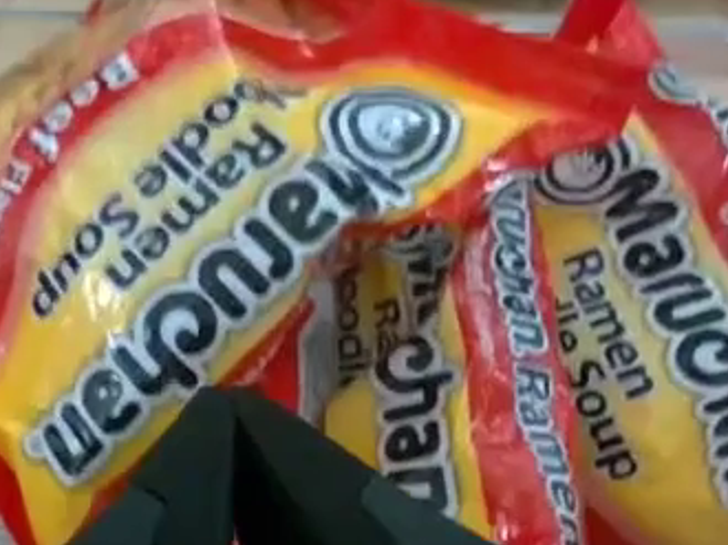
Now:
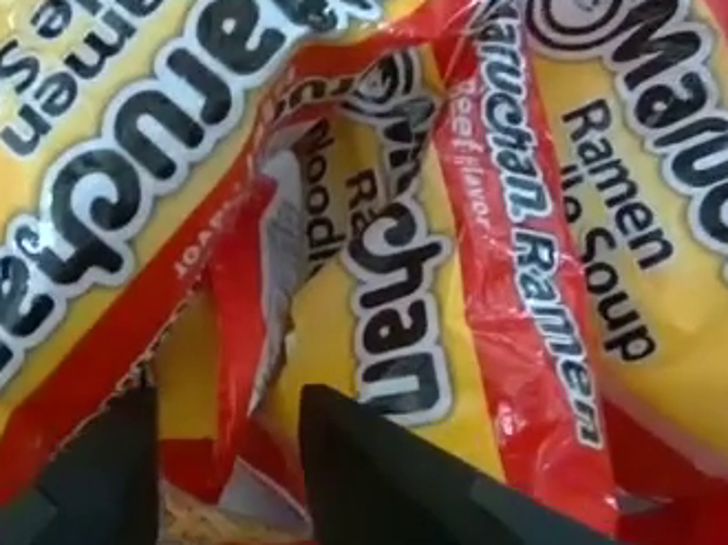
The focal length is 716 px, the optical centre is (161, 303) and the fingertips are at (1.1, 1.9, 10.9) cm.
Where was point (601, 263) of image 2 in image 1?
[592, 391]
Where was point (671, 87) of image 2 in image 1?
[654, 245]
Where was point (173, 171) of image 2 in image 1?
[243, 312]
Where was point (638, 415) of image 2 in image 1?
[619, 528]
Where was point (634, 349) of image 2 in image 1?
[620, 468]
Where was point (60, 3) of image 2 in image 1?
[158, 170]
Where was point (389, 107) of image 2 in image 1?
[413, 244]
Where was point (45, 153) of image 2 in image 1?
[141, 289]
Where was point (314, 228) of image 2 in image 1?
[344, 342]
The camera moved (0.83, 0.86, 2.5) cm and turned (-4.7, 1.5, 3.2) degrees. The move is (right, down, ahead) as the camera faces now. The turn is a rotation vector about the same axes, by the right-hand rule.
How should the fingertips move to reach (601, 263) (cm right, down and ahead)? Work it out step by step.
Match in image 1: (592, 391)
Lens distortion: small
With the camera's turn undone = (592, 391) rotated by (4.7, -1.5, -3.2) degrees = (567, 308)
Shift in y = 308 − 263 = 45 px
Pixels from centre = 308 − 303 = 5 px
Depth = (focal length × move down − pixels from centre × move ahead) / shift = (716 × 0.86 − 5 × 2.5) / 45 = (615.76 − 12.5) / 45 = 603.26 / 45 = 13.4 cm
Right of the camera = (x − centre x) × depth / focal length = (601 − 161) × 13.4 / 716 = 8.2 cm
Down from the camera = (y − centre y) × depth / focal length = (263 − 303) × 13.4 / 716 = -0.7 cm
From the fingertips = (right, down, depth) − fingertips = (8.2, -0.7, 13.4) − (1.1, 1.9, 10.9) = (7.1, -2.6, 2.5) cm
Between the fingers? no
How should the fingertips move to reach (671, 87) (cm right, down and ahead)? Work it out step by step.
Match in image 1: (654, 245)
Lens distortion: small
With the camera's turn undone = (654, 245) rotated by (4.7, -1.5, -3.2) degrees = (627, 160)
Shift in y = 160 − 87 = 73 px
Pixels from centre = 160 − 303 = -143 px
Depth = (focal length × move down − pixels from centre × move ahead) / shift = (716 × 0.86 − (-143) × 2.5) / 73 = (615.76 − (-357.5)) / 73 = 973.26 / 73 = 13.3 cm
Right of the camera ≈ 9.6 cm
Down from the camera ≈ -4.1 cm
From the fingertips = (right, down, depth) − fingertips = (9.6, -4.1, 13.3) − (1.1, 1.9, 10.9) = (8.5, -6.0, 2.4) cm
Between the fingers? no
